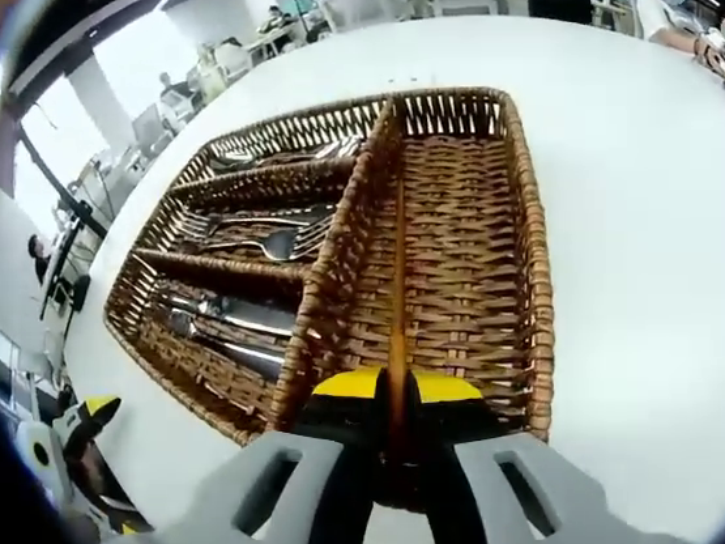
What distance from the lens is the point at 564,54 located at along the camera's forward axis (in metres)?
0.274

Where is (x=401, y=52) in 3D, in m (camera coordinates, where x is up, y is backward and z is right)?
(0.413, -0.399, 0.064)

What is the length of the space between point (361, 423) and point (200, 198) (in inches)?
10.94

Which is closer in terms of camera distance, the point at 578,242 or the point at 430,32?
the point at 578,242

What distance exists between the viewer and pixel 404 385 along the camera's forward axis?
11.1 cm

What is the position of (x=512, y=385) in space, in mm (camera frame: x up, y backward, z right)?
(-56, -110, 70)

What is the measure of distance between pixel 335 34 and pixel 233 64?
6.261 feet

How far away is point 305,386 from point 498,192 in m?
0.166

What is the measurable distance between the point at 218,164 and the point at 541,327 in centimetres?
36.2

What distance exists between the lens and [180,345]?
0.629 feet

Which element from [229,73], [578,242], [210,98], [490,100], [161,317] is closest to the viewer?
[578,242]

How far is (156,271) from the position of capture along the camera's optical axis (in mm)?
245

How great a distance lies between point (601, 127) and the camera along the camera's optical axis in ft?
0.566

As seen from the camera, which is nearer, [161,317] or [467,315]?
[467,315]

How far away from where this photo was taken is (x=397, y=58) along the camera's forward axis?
1.262 feet

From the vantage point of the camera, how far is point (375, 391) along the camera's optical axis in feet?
0.312

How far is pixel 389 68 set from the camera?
360mm

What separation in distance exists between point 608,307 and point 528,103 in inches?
9.22

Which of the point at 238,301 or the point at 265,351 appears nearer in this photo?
the point at 265,351

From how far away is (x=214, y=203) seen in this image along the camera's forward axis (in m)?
0.254

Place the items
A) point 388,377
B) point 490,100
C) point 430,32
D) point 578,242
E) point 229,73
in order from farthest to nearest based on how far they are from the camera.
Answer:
point 229,73
point 430,32
point 490,100
point 578,242
point 388,377

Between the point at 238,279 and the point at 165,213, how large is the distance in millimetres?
191

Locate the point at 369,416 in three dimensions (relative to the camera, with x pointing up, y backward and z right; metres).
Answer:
(-0.046, -0.079, 0.001)
